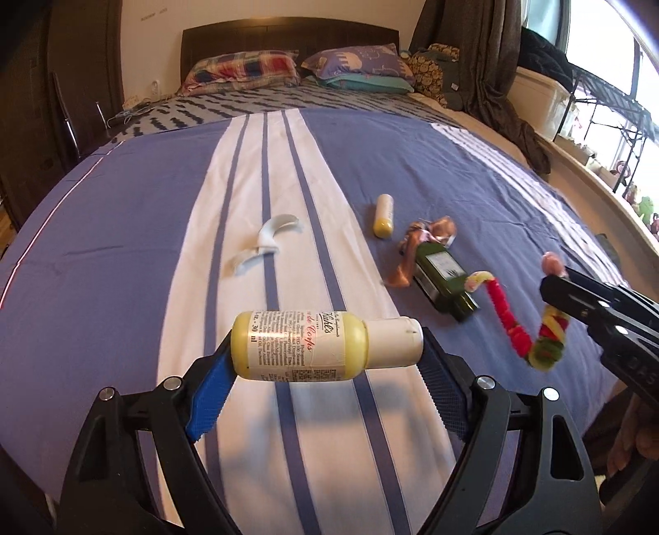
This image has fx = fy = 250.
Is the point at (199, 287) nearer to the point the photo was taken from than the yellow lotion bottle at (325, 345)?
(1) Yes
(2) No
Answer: (2) No
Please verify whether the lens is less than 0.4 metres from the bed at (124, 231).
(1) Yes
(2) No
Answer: (1) Yes
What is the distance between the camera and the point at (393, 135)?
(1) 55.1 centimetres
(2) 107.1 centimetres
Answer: (1) 55.1 centimetres
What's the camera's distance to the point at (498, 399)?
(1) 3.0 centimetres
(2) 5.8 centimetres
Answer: (2) 5.8 centimetres
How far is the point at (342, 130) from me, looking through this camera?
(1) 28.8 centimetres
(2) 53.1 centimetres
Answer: (2) 53.1 centimetres
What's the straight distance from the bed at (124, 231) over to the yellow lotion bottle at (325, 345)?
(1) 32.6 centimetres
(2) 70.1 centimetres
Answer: (1) 32.6 centimetres
